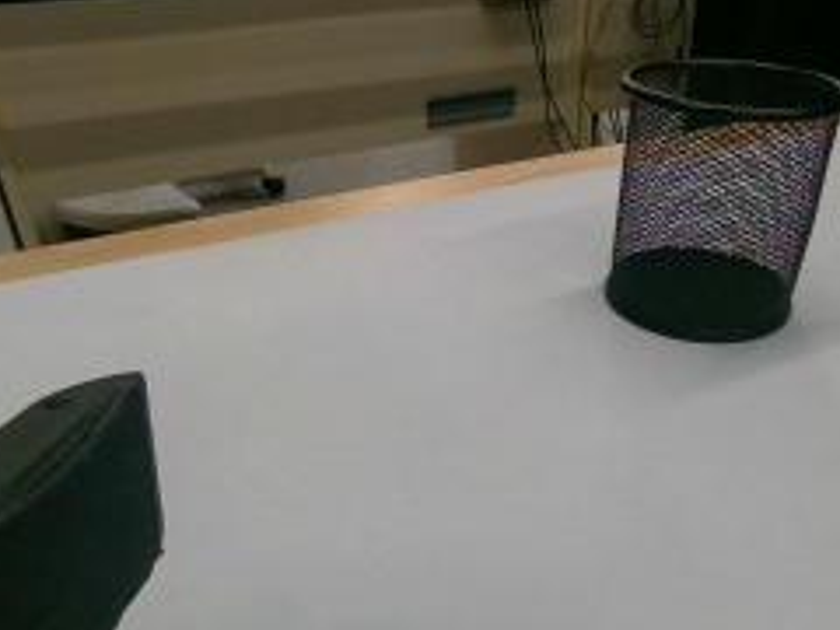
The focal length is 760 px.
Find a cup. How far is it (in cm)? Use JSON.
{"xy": [729, 138], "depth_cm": 27.3}
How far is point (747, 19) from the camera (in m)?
1.381
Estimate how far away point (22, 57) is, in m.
1.201
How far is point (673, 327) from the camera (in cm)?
32.0
